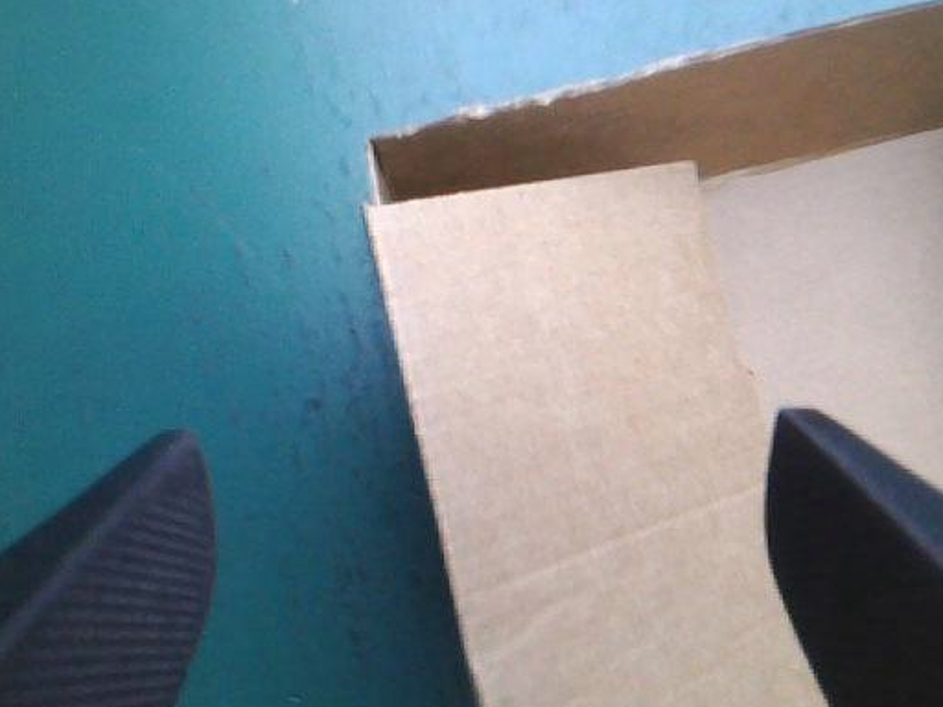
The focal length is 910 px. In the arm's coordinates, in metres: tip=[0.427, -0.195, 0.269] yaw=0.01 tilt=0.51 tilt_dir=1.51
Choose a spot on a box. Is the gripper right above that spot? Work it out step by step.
Box: at (577, 385)
Where the gripper would land: (470, 443)
Error right in the picture: about 0.027 m
Error up in the picture: about 0.012 m
Picture right, in the arm's axes = (cos(yaw), sin(yaw)) = (cos(0.01), sin(0.01)) = (1.000, 0.010)
Picture up, in the arm's axes = (-sin(yaw), cos(yaw)) = (-0.010, 1.000)
Move = error right * picture right + error up * picture up = 0.027 * (1.000, 0.010) + 0.012 * (-0.010, 1.000) = (0.027, 0.012) m
New position = tip + move = (0.427, -0.195) + (0.027, 0.012) = (0.454, -0.183) m
Distance to move = sqrt(0.027^2 + 0.012^2) = 0.030 m
Lined up (within 0.02 m)? 0.030 >= 0.02, so no
